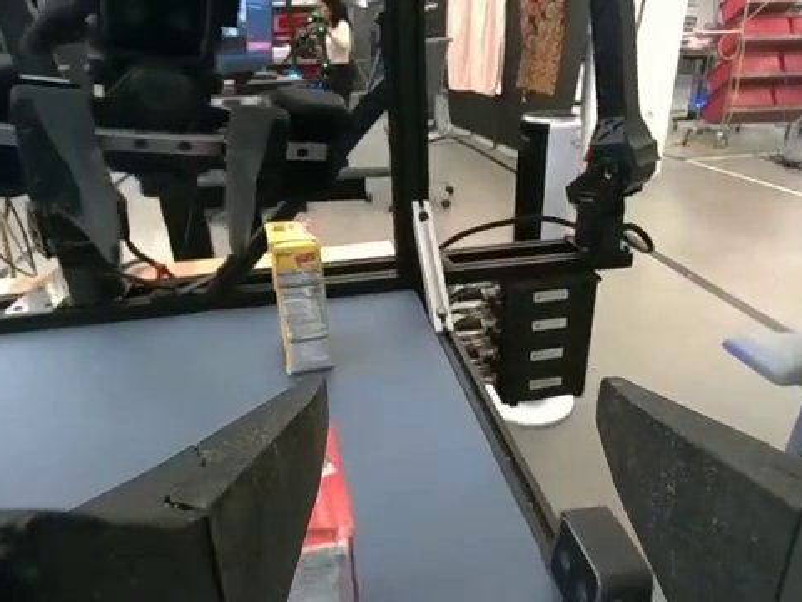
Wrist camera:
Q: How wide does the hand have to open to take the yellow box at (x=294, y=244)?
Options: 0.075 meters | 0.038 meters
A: 0.038 meters
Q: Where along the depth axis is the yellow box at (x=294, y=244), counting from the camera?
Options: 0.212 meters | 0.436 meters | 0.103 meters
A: 0.436 meters
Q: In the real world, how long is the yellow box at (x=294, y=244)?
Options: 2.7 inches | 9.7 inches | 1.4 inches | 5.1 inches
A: 5.1 inches
